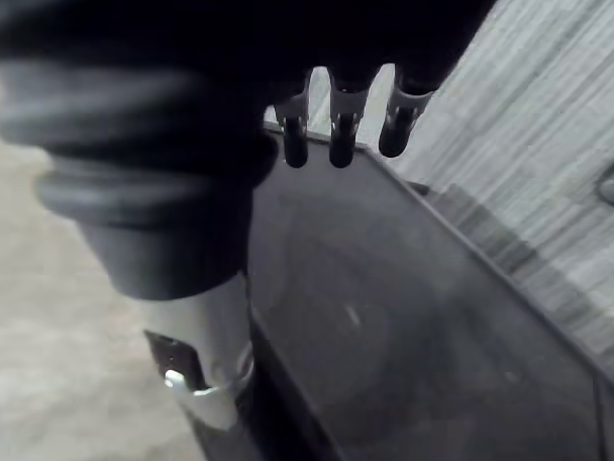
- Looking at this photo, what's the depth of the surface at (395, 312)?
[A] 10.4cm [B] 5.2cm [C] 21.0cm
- [C] 21.0cm
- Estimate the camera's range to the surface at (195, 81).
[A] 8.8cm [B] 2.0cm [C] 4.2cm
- [C] 4.2cm
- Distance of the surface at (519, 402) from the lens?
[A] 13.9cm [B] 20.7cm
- [B] 20.7cm
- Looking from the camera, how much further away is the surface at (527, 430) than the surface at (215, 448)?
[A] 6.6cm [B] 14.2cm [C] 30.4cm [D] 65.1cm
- [A] 6.6cm
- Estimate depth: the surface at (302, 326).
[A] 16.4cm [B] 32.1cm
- [A] 16.4cm
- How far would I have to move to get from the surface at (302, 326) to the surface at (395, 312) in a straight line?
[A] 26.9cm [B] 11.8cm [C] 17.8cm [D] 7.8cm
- [D] 7.8cm
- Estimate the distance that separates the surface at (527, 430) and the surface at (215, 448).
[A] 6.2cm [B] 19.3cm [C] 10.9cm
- [B] 19.3cm
